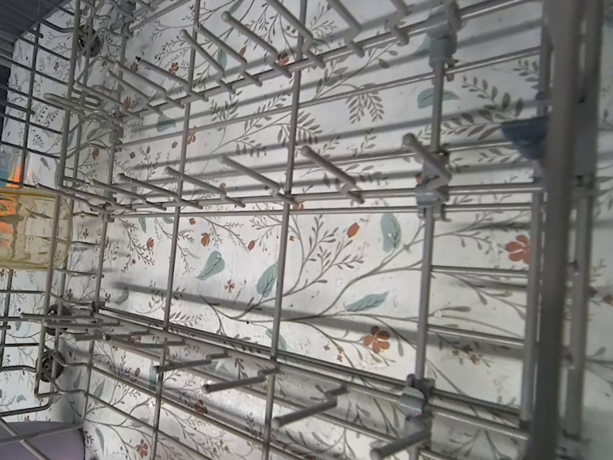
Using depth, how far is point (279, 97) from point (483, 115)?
approx 14.7 cm
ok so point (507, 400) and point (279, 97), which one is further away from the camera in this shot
Point (279, 97) is more distant.
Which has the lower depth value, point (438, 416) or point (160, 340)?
Point (438, 416), by the look of it.
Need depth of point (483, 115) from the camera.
28.0 cm from the camera.
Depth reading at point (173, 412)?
Roughly 36.4 cm.
